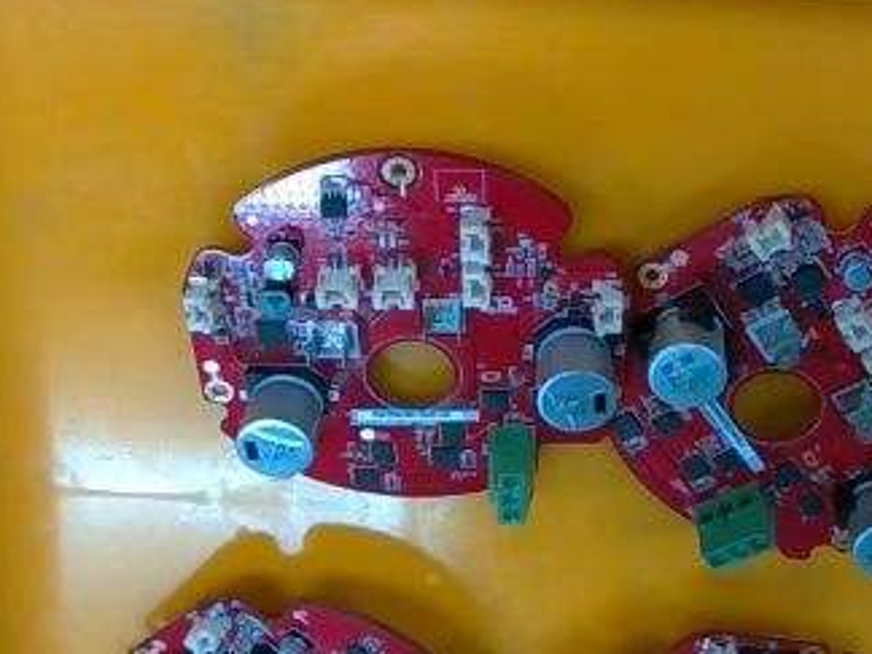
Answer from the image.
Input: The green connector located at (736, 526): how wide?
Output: That'd be about 0.016 metres.
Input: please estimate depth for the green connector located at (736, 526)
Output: Around 0.234 metres.
